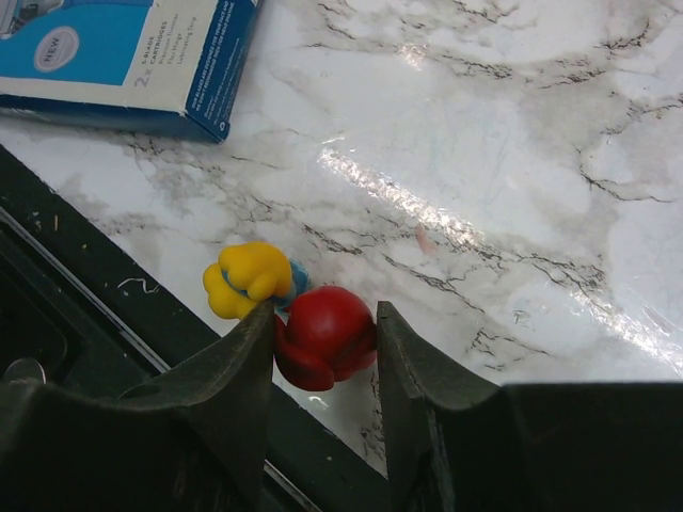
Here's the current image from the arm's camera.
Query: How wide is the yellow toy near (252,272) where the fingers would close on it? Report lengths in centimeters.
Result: That'd be about 2.2 cm.
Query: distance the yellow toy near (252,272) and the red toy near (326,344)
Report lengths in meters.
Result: Just about 0.035 m.
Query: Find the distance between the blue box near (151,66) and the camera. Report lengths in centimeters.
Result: Depth: 19.5 cm.
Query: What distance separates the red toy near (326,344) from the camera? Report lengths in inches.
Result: Depth: 5.3 in.
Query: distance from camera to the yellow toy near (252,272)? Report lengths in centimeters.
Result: That's 14.4 cm.
